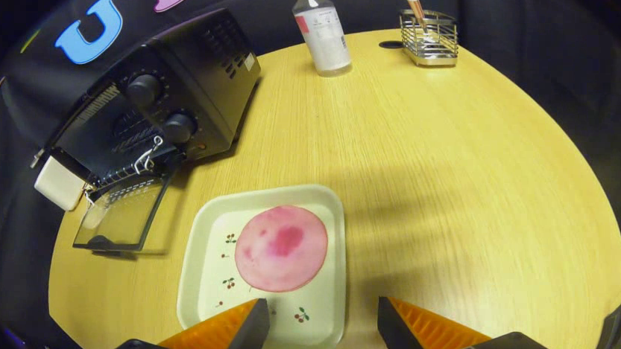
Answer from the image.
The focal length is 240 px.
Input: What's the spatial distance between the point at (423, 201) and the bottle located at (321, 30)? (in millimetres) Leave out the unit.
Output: 296
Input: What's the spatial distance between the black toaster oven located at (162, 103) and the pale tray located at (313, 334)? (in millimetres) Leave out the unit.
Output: 281
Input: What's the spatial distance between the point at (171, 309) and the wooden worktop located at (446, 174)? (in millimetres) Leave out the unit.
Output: 316
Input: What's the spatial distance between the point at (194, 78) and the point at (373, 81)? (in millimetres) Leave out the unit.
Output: 238
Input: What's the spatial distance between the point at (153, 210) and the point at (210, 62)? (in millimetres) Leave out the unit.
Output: 206
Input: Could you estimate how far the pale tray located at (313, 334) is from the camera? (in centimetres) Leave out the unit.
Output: 14.4
